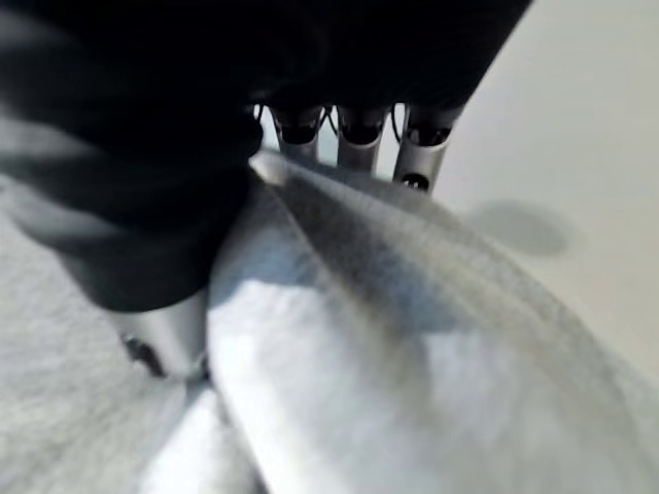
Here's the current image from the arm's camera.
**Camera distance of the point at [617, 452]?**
4.1 inches

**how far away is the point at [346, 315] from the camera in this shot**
3.3 inches

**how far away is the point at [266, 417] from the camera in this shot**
2.9 inches

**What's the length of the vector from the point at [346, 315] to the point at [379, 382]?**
0.7 inches

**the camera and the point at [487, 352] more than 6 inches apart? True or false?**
false

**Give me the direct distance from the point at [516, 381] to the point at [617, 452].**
2.2 inches

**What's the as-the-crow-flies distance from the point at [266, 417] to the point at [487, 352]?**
2.4 inches

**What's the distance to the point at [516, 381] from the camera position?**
3.4 inches

